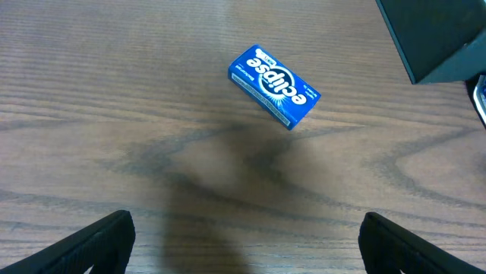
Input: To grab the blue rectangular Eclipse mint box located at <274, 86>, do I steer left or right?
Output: right
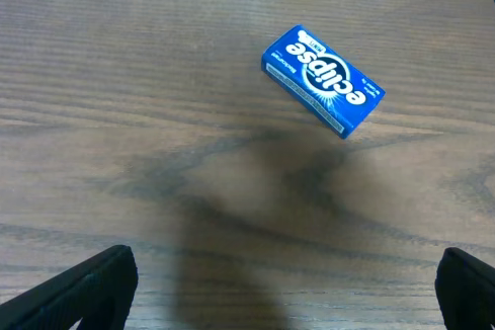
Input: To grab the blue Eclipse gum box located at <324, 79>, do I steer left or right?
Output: right
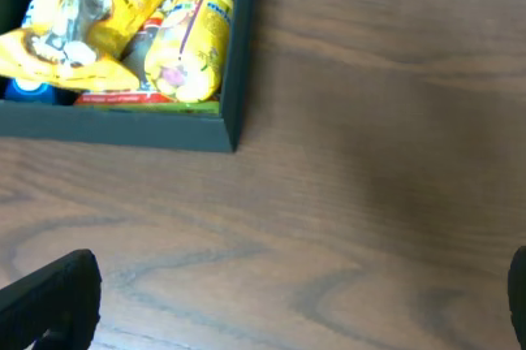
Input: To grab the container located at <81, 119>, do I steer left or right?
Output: left
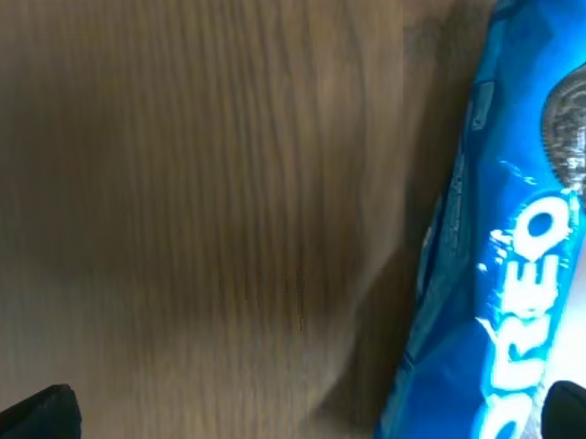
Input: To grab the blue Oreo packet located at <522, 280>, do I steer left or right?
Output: right
